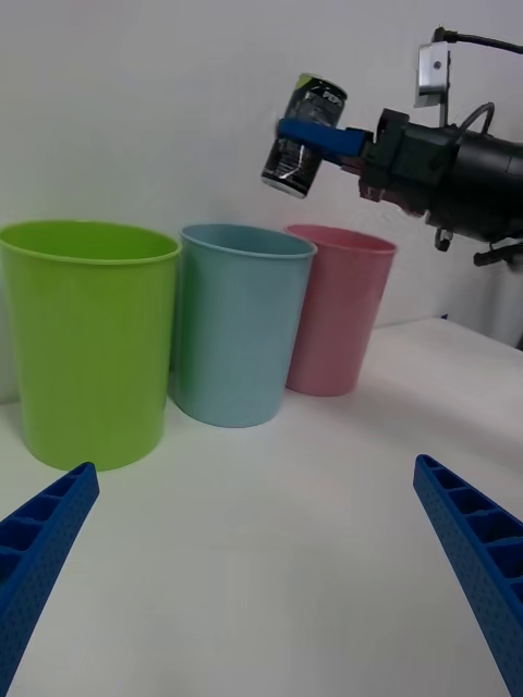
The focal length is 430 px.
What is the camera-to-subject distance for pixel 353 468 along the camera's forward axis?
0.460 m

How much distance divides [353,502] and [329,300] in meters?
0.243

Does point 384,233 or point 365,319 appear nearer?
point 365,319

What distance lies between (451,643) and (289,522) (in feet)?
0.480

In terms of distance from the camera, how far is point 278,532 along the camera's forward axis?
0.371m

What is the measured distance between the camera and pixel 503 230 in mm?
310

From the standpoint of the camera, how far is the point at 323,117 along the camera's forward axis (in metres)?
0.366

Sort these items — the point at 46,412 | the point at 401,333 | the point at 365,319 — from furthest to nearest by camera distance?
the point at 401,333, the point at 365,319, the point at 46,412

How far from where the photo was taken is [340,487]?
430 millimetres

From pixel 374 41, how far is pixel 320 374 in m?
0.496

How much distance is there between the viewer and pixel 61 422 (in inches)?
15.43

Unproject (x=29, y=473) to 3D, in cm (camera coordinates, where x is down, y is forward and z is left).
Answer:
(11.5, 39.9, 21.6)

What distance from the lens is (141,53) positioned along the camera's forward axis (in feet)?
1.498

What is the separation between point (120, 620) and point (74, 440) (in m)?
0.168

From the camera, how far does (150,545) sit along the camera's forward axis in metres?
0.346

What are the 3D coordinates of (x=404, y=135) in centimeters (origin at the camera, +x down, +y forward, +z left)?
(-15.9, 31.5, -10.7)

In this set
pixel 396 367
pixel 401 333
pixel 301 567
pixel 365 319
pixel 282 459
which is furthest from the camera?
pixel 401 333

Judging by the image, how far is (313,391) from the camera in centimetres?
59.5

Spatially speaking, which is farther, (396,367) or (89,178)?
(396,367)

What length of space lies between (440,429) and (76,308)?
0.456 meters

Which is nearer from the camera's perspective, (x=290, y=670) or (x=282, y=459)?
(x=290, y=670)

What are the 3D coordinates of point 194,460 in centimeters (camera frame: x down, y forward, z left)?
(11.4, 44.8, 6.8)

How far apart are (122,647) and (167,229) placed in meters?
0.446
